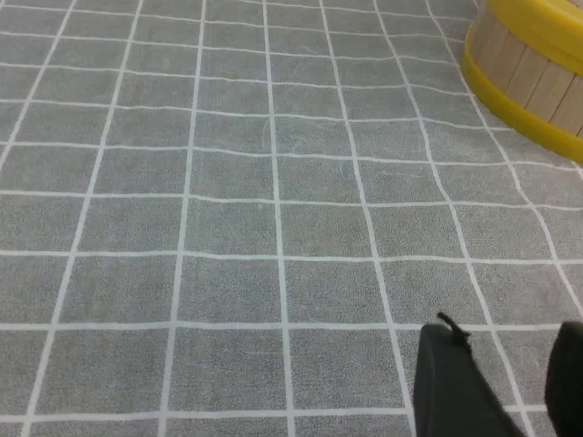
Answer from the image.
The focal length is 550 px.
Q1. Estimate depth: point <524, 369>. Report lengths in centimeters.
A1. 23 cm

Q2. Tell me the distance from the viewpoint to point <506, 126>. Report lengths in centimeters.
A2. 36 cm

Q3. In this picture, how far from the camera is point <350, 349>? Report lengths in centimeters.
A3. 23 cm

